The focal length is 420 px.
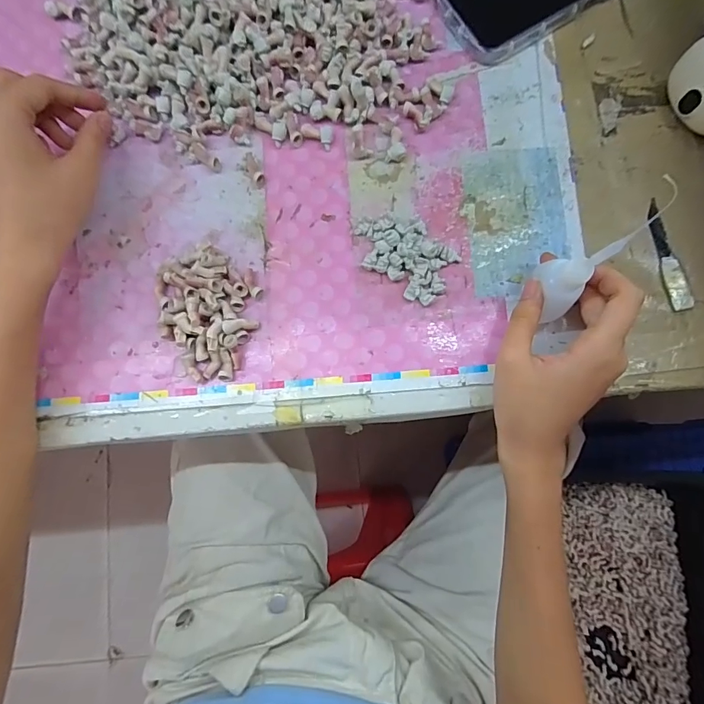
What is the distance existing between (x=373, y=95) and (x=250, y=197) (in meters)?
0.12

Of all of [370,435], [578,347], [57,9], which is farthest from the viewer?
[370,435]

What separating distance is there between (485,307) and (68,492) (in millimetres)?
1238

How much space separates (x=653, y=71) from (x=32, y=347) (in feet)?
1.56

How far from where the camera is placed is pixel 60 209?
27.0cm

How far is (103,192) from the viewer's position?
31.9 centimetres

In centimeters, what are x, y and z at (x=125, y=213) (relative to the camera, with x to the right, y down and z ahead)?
(-16.4, -9.9, 31.8)

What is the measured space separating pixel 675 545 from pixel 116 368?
82.1 cm

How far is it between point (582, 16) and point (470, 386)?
11.67 inches

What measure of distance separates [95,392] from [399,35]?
1.107ft

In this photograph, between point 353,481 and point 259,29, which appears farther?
point 353,481

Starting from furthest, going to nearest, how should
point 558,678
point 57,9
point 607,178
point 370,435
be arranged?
point 370,435 → point 57,9 → point 607,178 → point 558,678

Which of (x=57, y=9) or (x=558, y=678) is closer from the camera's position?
(x=558, y=678)

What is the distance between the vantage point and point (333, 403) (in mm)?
284

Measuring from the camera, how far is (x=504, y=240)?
0.30 m

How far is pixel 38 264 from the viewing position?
10.44 inches

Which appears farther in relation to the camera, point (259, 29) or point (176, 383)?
point (259, 29)

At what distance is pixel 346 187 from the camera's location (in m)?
0.31

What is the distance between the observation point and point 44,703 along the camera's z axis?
57.9 cm

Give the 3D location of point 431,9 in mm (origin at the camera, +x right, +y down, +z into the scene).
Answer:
(61, -259, 334)

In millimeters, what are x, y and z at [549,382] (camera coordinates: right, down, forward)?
(115, 18, 239)

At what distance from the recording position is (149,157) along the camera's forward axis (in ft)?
1.07

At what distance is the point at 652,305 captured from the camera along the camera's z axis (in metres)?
0.28
